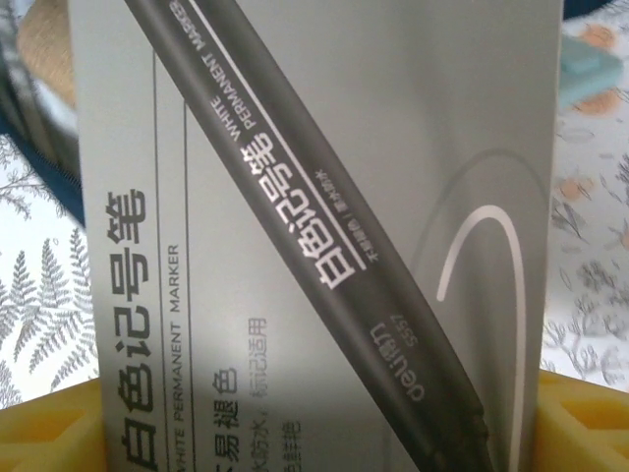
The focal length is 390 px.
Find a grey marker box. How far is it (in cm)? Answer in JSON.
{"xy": [393, 147], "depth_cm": 6.2}
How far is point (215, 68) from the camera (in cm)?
6.4
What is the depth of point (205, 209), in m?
0.065
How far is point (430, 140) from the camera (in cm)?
6.2
